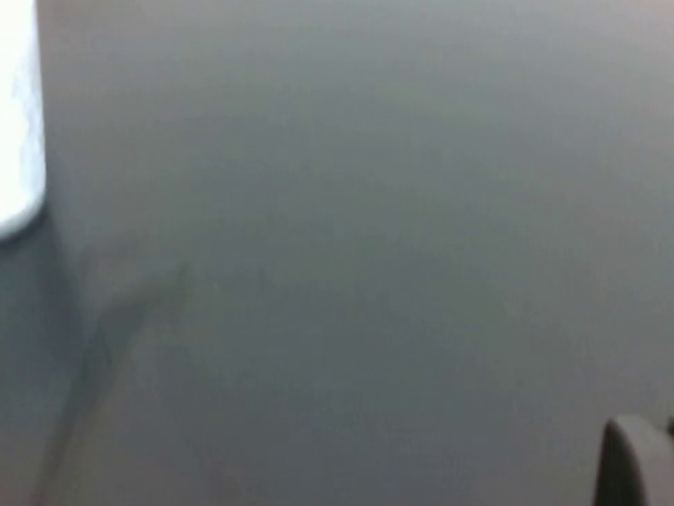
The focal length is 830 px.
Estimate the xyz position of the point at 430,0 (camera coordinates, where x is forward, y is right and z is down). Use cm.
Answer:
(52.2, 5.9, -15.9)

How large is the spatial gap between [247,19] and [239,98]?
9.0 centimetres

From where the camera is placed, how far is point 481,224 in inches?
13.77

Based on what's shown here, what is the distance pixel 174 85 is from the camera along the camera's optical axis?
1.376 ft

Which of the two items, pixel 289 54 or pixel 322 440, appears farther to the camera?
pixel 289 54

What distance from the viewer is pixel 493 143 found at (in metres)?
0.400

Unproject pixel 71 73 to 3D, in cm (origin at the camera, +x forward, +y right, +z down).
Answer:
(42.2, -13.6, -9.2)

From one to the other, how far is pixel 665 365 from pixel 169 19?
32.9 cm

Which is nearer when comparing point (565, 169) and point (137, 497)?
point (137, 497)

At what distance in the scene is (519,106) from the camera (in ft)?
1.409

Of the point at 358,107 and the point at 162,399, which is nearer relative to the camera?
the point at 162,399

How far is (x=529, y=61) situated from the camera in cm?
46.9

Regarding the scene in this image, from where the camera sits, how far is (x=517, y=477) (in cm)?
25.2

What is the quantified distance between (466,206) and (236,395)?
14.3 centimetres

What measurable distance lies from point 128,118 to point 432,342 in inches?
7.52

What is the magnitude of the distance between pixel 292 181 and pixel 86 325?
11.6 cm

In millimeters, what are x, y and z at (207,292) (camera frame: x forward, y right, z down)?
(304, -48, 15)

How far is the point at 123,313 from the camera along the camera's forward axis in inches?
11.52

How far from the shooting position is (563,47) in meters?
0.485

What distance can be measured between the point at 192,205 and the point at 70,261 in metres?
0.057

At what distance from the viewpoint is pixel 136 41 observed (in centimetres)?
45.2
